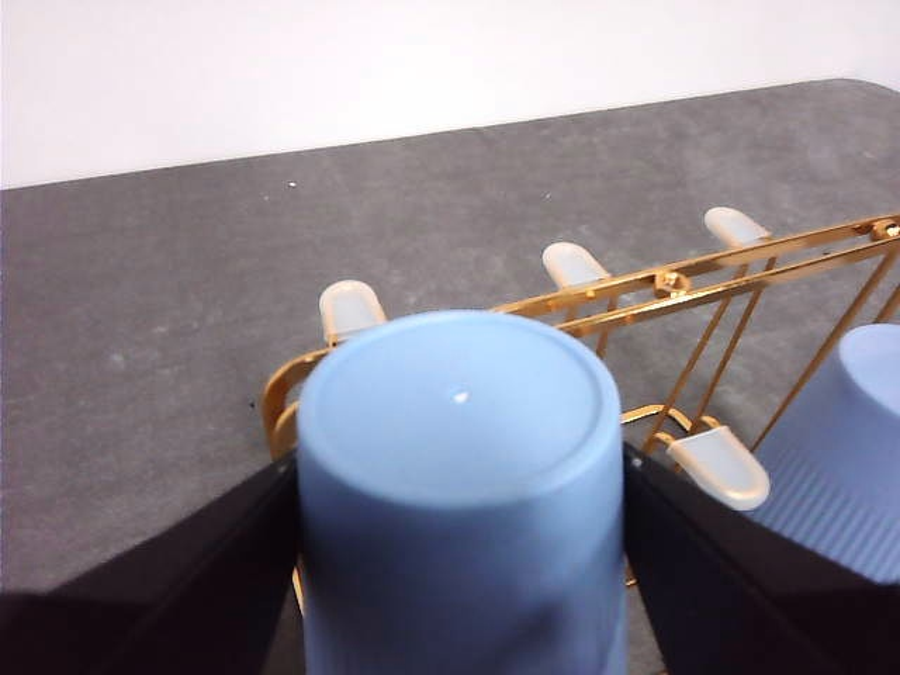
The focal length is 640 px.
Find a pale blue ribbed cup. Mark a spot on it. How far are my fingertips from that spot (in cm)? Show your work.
Where the fingertips would meet: pixel (460, 467), depth: about 13.3 cm
Pale blue ribbed cup: pixel (460, 470), depth: about 9.0 cm
Forward = object depth - fingertip depth = 9.0 - 13.3 = -4.3 cm
Right of the fingertips: about 0.0 cm
Down from the fingertips: about -0.8 cm
Distance = sqrt(forward^2 + right^2 + down^2) = sqrt((-4.3)^2 + 0.0^2 + (-0.8)^2) = 4.4 cm
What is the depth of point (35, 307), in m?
0.416
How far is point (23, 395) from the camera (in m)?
0.362
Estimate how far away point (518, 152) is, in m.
0.621
